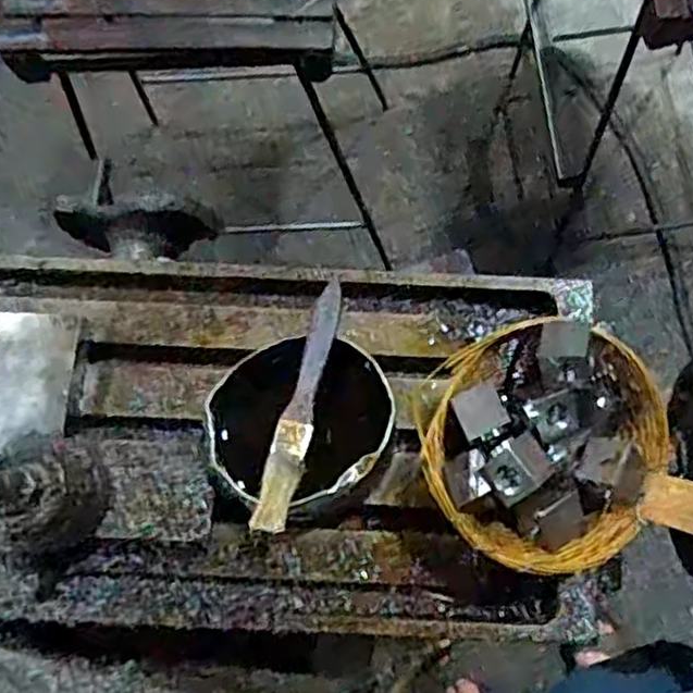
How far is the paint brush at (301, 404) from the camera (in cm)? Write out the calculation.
Edges: (335, 278), (266, 533)
Physical size across the line of sight ≈ 15.6 cm
Apparent size = √((335 - 266)² + (533 - 278)²) = 264 px
Focal length ≈ 780 px
Distance = focal length · physical size / apparent size = 780 · 15.6 / 264 = 46.1 cm
